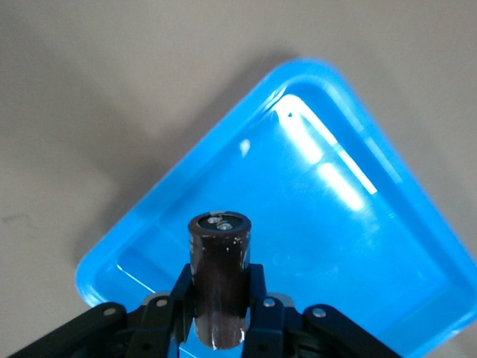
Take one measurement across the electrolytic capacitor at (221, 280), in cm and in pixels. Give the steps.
Actual size ≈ 2.6 cm
Opposite edges: (193, 280), (247, 280)
Size in the image = 247 - 193 = 54 px
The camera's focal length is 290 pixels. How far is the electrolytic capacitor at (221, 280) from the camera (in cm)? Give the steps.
Distance = focal length × actual size / size in the image = 290 × 2.6 / 54 = 14.0 cm
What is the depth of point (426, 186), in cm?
26.2
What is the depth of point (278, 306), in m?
0.119
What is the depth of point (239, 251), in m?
0.131
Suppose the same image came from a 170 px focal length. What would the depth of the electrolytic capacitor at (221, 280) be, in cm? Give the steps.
Distance = focal length × actual size / size in the image = 170 × 2.6 / 54 = 8.2 cm
